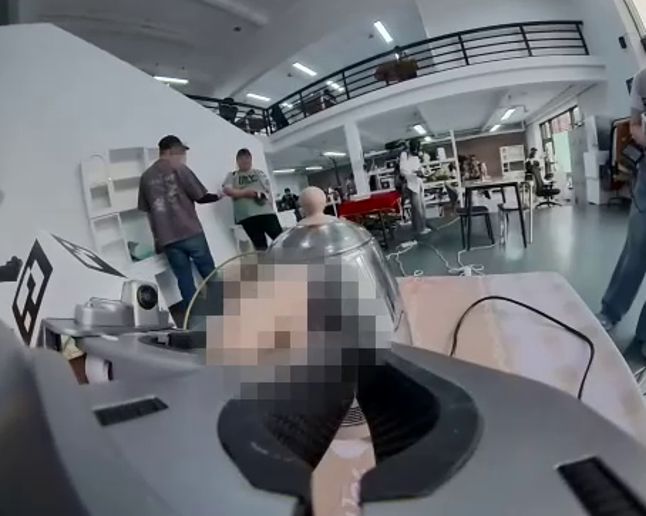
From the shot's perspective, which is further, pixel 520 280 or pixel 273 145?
pixel 273 145

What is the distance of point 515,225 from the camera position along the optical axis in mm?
2430

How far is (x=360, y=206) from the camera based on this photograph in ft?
9.130

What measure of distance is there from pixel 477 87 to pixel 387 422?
459.1cm

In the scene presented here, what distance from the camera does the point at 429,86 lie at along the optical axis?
2.844 m

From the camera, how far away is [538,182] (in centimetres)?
335.4

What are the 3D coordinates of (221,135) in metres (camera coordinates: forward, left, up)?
(2.751, 1.538, 1.732)

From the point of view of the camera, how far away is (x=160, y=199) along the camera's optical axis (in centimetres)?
166.3

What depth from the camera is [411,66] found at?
3060mm

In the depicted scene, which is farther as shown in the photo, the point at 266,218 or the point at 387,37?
the point at 387,37

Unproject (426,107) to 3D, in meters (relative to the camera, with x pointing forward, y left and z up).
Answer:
(3.455, -2.066, 3.097)

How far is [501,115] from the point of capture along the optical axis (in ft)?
11.686

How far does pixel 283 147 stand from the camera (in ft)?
17.162

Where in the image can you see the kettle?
[309, 245]

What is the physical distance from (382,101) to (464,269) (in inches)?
142.67

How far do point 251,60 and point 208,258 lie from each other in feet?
20.435

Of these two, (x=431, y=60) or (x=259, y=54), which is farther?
(x=259, y=54)

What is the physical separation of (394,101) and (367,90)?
1.158 metres
